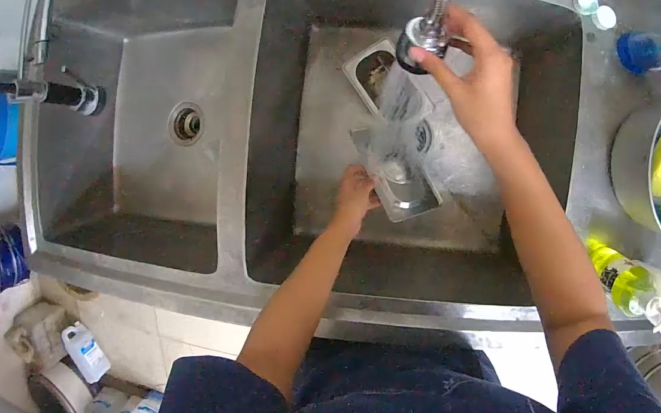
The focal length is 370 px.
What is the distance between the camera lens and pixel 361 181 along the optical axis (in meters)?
0.579

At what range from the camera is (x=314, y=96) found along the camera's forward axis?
847mm

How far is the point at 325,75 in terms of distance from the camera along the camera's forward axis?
81.1 cm

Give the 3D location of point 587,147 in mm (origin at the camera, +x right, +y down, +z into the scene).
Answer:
(399, -100, 471)

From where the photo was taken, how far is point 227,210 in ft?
1.876

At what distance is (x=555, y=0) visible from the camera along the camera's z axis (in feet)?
1.438

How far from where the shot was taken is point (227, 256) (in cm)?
58.5

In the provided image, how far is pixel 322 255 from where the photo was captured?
0.478 meters

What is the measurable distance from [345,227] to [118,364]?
2021 millimetres

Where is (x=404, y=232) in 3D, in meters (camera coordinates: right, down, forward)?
(0.173, 0.062, 0.854)

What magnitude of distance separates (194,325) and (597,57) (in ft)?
5.811

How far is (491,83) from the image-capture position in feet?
0.915

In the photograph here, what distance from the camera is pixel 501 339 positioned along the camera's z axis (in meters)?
0.528

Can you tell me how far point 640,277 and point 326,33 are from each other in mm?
779

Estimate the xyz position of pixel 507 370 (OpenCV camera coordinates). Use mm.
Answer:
(285, 275, 515)
